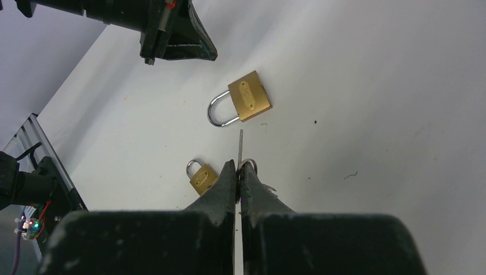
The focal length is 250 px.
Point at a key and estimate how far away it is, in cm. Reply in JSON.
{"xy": [240, 142], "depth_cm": 36.6}
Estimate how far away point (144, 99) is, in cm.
49.9
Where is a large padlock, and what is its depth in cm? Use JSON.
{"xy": [245, 99], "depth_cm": 37.2}
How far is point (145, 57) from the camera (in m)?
0.28
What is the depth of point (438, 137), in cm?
26.4
